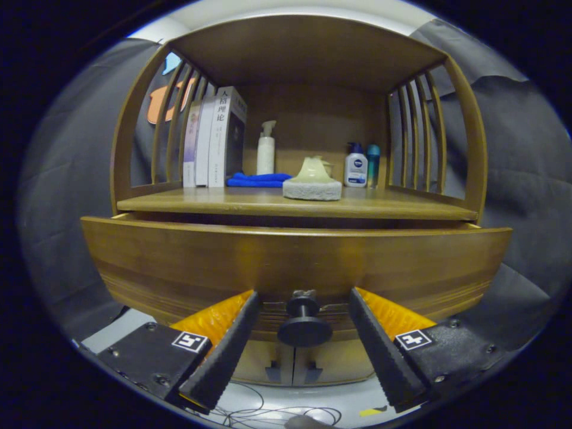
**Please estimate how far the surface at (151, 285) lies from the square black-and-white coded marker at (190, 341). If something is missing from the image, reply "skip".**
13.3 cm

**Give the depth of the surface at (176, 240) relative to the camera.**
13.5 cm

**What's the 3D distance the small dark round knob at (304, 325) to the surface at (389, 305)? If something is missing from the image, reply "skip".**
5.9 cm

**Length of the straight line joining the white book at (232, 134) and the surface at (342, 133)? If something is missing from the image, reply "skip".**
30.4 cm

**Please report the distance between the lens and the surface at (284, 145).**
50.4 cm

